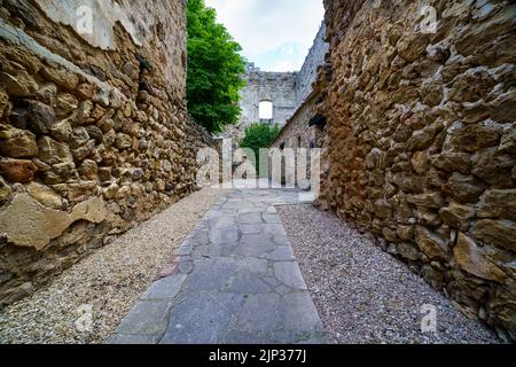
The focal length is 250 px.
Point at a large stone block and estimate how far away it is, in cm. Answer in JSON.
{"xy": [476, 259], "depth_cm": 157.4}
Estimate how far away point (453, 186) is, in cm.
165.3
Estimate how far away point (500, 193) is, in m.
1.513
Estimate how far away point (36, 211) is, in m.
1.721
